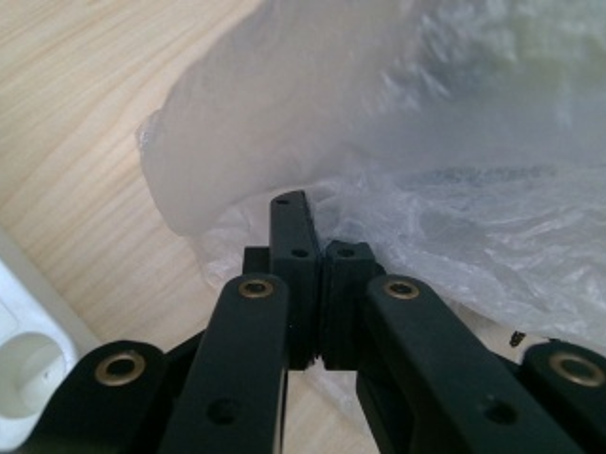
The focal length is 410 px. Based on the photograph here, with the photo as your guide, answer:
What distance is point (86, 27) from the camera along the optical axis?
8.40 inches

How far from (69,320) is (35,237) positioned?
0.044 m

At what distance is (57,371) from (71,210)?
10.5 cm

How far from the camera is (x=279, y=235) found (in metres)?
0.094

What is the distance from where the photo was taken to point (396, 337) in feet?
0.214

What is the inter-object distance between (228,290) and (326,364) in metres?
0.028

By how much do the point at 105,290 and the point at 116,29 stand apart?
0.472 ft

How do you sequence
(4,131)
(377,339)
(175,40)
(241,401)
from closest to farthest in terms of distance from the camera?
(241,401) → (377,339) → (4,131) → (175,40)

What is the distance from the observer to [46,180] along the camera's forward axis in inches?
6.96

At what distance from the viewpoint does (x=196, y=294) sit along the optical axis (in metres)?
0.164

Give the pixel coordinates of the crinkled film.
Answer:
(491,218)

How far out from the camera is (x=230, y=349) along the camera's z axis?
0.198 ft

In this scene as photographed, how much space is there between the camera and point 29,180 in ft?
0.578

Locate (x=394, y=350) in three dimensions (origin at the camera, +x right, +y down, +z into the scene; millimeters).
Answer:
(14, 19, 65)

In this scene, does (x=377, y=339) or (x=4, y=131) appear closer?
(x=377, y=339)

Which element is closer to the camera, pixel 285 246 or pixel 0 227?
pixel 285 246

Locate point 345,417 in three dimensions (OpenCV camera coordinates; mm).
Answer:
(15, 70, 151)

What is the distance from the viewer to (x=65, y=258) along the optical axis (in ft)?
0.538
